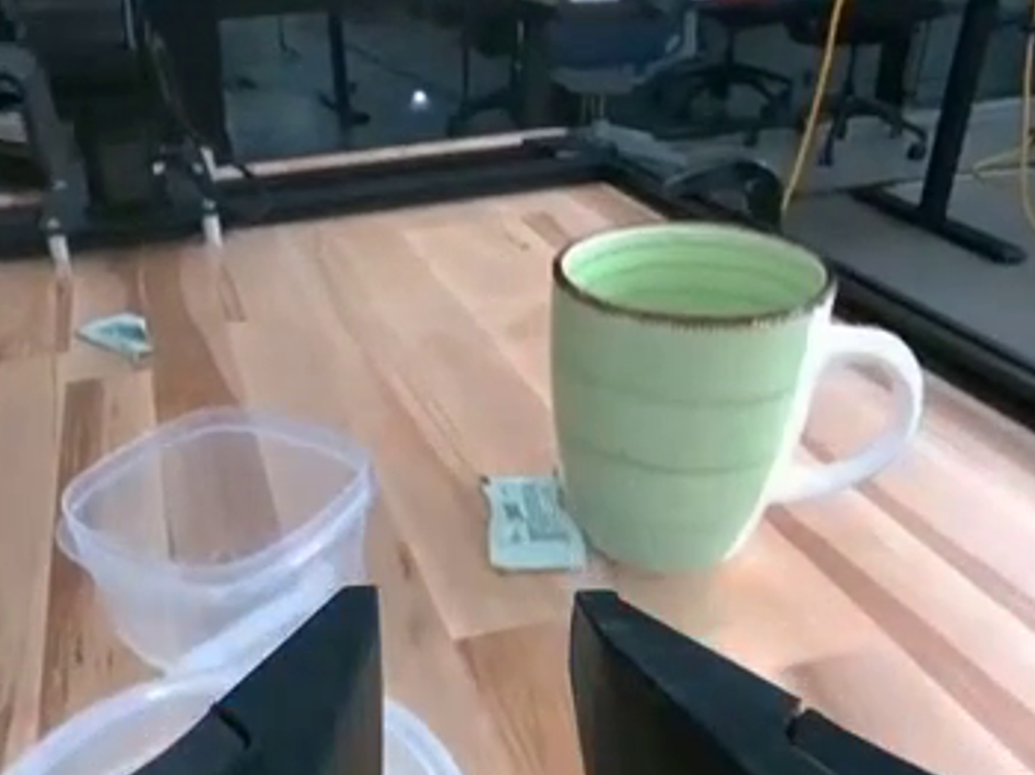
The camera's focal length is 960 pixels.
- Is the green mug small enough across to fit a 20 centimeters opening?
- yes
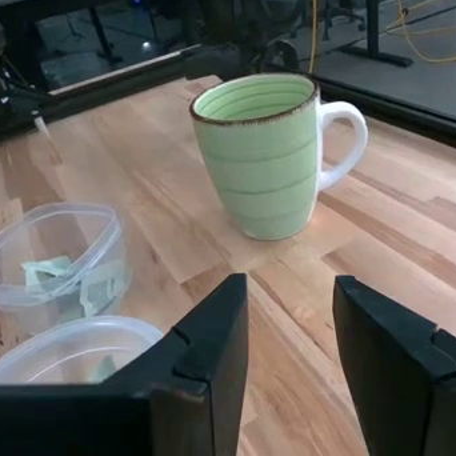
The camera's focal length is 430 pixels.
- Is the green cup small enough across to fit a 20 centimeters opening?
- yes
